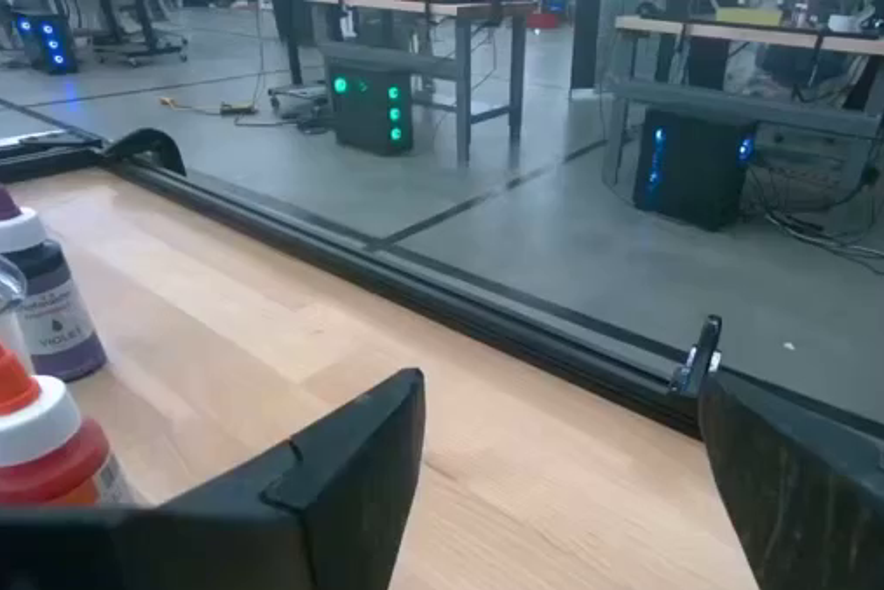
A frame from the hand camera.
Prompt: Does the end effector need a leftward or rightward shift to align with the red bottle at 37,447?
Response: left

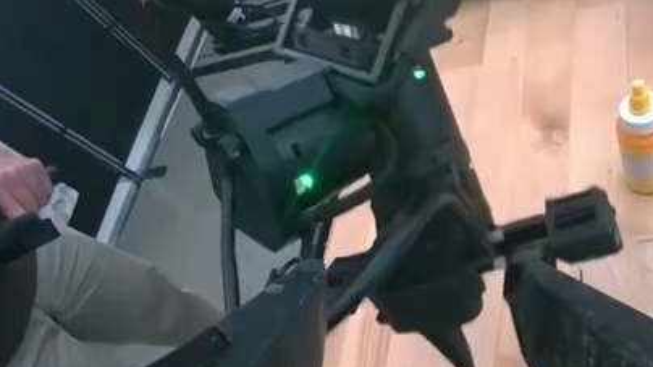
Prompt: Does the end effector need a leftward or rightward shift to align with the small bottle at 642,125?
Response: right

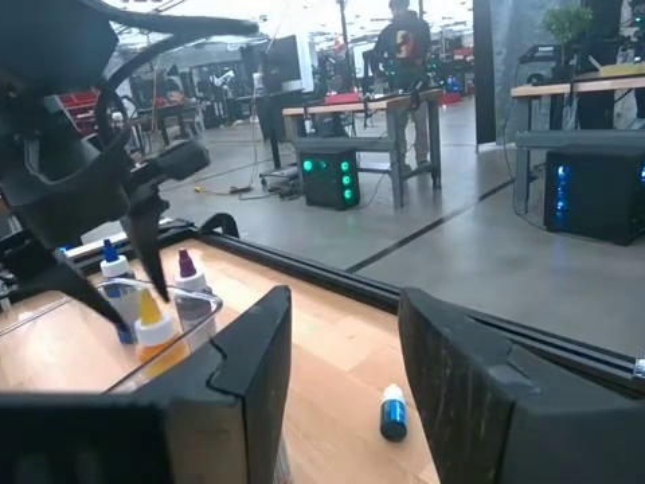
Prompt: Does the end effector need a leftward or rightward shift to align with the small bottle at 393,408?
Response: right

